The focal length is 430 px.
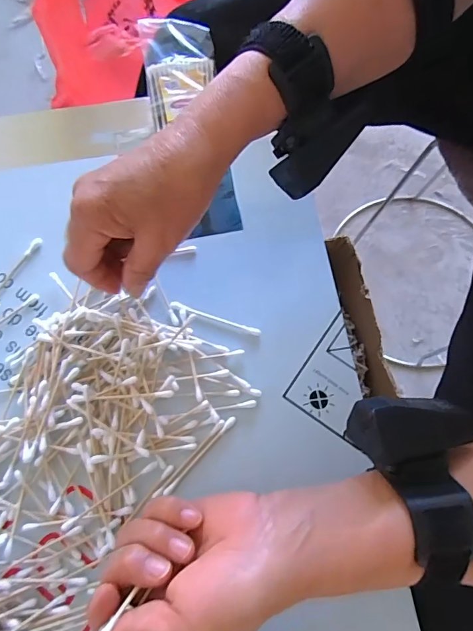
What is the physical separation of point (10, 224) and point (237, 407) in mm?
243

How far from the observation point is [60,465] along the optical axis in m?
0.297

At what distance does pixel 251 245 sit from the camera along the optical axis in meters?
0.364

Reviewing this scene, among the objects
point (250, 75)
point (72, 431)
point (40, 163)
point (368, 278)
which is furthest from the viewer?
point (368, 278)

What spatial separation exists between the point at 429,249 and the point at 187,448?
2.415ft

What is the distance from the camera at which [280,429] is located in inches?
12.59

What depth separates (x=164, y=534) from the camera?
9.36 inches

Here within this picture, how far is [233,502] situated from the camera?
243mm

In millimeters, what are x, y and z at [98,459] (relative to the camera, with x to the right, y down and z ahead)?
(-96, 100, 290)

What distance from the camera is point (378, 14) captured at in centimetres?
24.5

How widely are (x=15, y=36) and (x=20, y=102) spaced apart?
142mm

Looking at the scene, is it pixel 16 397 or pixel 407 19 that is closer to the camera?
pixel 407 19

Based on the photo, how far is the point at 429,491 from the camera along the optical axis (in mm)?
234

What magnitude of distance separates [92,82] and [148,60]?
317 millimetres

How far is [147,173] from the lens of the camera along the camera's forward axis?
0.236 m

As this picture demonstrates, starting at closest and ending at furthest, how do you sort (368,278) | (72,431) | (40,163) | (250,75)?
(250,75) < (72,431) < (40,163) < (368,278)

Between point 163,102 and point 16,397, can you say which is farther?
point 163,102

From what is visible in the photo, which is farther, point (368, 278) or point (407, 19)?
point (368, 278)

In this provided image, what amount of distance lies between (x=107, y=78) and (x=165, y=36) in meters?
0.292

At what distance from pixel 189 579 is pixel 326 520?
77mm

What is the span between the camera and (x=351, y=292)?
70.3cm

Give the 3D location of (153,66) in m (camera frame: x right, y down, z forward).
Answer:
(-0.075, -0.223, 0.381)

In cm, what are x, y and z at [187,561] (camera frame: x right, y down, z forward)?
(-2.7, 13.4, 22.9)
